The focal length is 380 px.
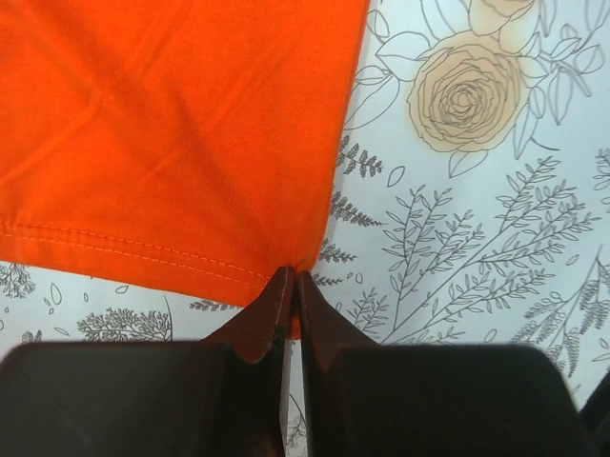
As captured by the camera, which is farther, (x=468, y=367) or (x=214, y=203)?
(x=214, y=203)

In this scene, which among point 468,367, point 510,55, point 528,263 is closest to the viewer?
point 468,367

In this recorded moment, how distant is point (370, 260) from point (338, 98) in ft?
0.218

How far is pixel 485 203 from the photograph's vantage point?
146mm

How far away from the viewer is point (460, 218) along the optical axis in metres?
0.149

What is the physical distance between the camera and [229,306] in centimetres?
16.9

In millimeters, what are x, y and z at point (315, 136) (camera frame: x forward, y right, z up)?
(136, 7, 35)

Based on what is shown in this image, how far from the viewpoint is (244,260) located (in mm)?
157

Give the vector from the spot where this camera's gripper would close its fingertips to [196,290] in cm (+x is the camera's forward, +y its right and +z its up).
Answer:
(1.5, -4.3, -0.8)

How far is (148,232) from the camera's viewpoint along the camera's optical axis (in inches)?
6.06

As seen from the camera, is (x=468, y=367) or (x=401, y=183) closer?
(x=468, y=367)

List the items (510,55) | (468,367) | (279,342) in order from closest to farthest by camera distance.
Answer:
(468,367) → (279,342) → (510,55)

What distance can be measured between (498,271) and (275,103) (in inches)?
4.51

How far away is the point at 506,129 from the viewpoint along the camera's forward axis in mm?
135

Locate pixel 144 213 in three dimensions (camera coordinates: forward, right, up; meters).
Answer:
(0.151, -0.062, 0.007)

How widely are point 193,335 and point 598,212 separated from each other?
0.179 metres

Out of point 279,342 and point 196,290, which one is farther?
point 196,290

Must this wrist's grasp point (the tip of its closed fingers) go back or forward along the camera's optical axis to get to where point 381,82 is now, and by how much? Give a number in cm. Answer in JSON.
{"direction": "back", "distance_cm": 1.9}

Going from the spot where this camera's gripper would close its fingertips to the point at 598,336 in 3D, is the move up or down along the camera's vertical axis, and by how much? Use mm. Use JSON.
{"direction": "down", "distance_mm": 30}

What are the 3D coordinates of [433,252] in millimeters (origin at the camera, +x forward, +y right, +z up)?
(155, 56, -9)

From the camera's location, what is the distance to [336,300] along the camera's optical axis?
16.5 centimetres

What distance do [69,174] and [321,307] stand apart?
0.375ft

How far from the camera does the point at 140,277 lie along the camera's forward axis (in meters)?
0.163

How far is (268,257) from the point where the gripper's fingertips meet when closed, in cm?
1.5

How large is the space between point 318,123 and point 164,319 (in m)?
0.112

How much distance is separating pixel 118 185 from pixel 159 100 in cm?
3.8

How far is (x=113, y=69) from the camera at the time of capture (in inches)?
5.11
